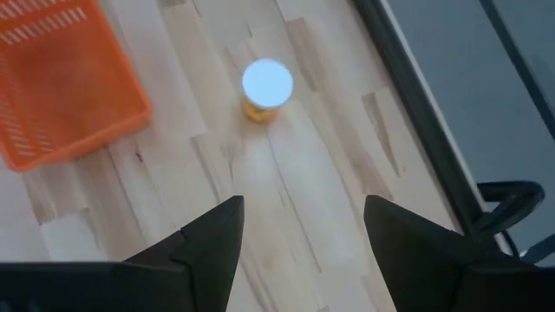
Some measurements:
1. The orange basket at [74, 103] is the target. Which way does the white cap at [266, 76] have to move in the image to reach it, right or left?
left
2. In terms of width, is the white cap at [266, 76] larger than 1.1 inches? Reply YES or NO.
YES
